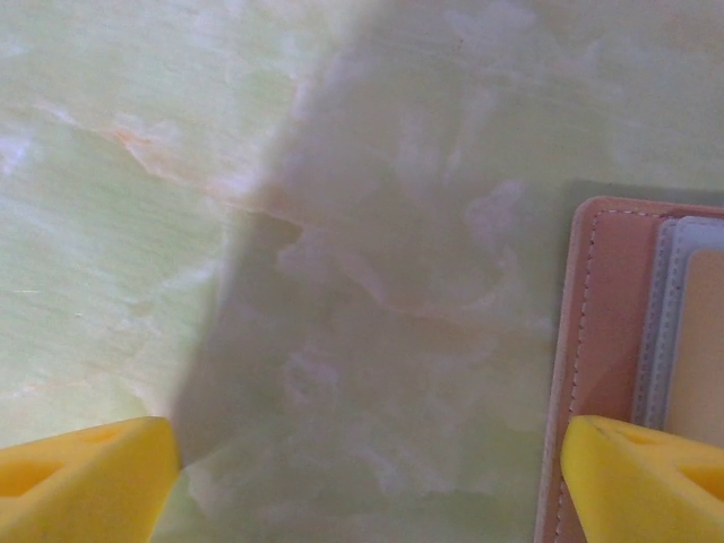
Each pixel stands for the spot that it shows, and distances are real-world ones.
Q: How far apart, point to point, are point (172, 115) and point (145, 386)? Answer in a sentence.
A: It's about 0.057 meters.
Q: depth of point (145, 386)
Tell me briefly.
A: About 0.094 meters.
Q: Depth check: is point (48, 456) in front of point (485, 316) from the camera's point of view?
A: yes
